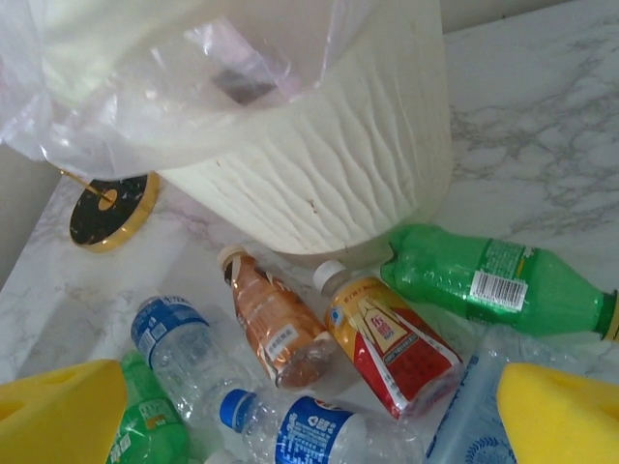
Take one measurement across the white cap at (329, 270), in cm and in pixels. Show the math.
Actual span ≈ 2.8 cm
Endpoints: (314, 284), (339, 262)
Span in pixels = √((339 − 314)² + (284 − 262)²) = 33 px
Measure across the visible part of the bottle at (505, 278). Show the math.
Actual span ≈ 5.3 cm
Endpoints: (495, 322), (514, 243)
Span in pixels = √((514 − 495)² + (322 − 243)²) = 81 px
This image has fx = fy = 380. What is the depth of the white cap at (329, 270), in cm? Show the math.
Distance = focal length × actual span / span in pixels = 380 × 2.8 / 33 = 32.2 cm
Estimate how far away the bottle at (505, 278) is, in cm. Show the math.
Distance = focal length × actual span / span in pixels = 380 × 5.3 / 81 = 24.9 cm
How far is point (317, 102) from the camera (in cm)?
17.9
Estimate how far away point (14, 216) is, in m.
0.690
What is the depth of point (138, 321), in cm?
35.3
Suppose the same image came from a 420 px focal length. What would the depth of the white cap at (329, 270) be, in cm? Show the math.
Distance = focal length × actual span / span in pixels = 420 × 2.8 / 33 = 35.6 cm
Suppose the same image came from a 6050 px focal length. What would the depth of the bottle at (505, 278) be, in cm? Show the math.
Distance = focal length × actual span / span in pixels = 6050 × 5.3 / 81 = 395.9 cm
